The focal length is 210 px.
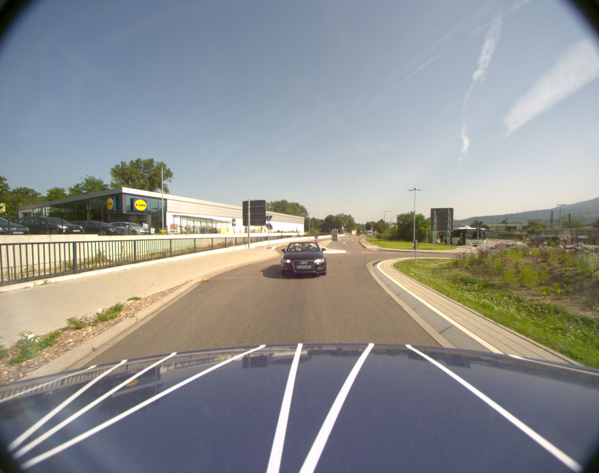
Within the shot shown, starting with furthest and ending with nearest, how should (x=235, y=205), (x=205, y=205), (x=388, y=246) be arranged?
(x=235, y=205), (x=205, y=205), (x=388, y=246)

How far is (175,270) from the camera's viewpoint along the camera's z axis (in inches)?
399

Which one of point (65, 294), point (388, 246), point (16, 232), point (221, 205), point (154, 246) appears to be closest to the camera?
point (65, 294)

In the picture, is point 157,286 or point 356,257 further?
point 356,257

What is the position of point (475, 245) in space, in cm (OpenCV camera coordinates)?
(2715, 97, 3258)

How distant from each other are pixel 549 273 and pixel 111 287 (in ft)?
43.8

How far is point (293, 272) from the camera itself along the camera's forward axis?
7.49 metres

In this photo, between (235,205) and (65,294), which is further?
(235,205)

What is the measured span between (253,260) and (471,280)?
11.4 m

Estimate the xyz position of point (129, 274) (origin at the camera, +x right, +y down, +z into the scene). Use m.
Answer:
(-7.29, 1.51, 8.96)

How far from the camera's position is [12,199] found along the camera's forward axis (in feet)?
169

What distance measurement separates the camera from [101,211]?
32602mm

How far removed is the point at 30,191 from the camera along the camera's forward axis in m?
55.2

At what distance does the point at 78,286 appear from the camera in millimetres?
7012

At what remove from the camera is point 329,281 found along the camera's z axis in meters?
8.07

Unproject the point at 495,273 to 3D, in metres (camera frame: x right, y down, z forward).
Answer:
(5.91, 1.05, 6.37)

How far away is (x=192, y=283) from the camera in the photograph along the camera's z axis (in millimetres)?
7506

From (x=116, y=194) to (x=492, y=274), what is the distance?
42.2m

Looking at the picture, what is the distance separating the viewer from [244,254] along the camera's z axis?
17868 mm

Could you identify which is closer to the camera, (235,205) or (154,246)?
(154,246)

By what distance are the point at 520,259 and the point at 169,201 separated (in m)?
43.2

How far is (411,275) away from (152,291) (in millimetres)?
9714

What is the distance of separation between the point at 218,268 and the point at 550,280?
12.1 metres
